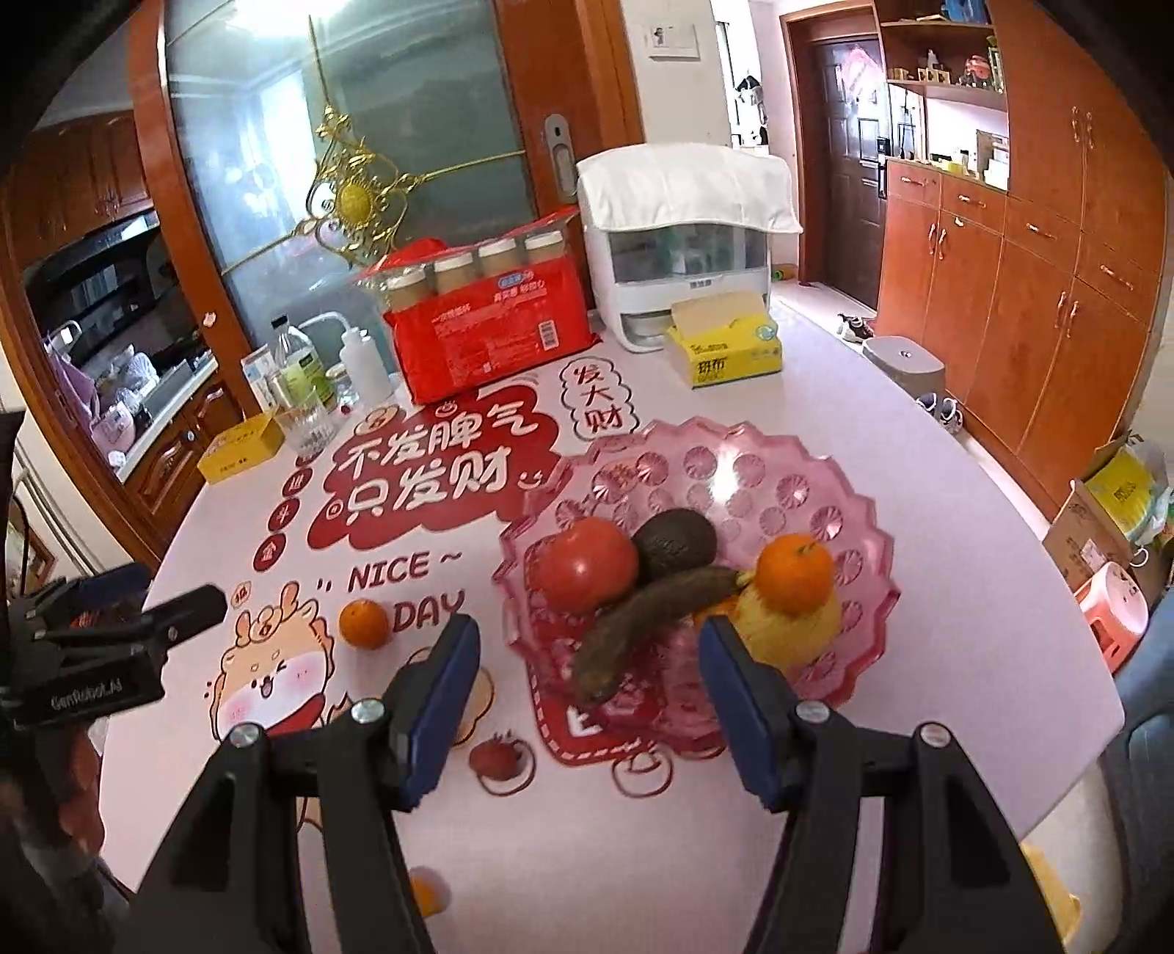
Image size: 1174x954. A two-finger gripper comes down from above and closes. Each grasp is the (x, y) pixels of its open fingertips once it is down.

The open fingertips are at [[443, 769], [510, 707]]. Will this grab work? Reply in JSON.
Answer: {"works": false, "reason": "slips"}

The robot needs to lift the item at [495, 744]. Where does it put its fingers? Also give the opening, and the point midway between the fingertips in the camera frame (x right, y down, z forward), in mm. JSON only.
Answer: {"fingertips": [[478, 790], [517, 734]], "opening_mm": 49, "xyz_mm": [-61, 172, 261]}

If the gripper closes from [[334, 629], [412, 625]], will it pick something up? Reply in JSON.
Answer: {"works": true}

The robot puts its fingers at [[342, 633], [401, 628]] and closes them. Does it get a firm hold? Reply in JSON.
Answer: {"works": true}

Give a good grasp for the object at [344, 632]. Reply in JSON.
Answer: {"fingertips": [[346, 658], [395, 605]]}

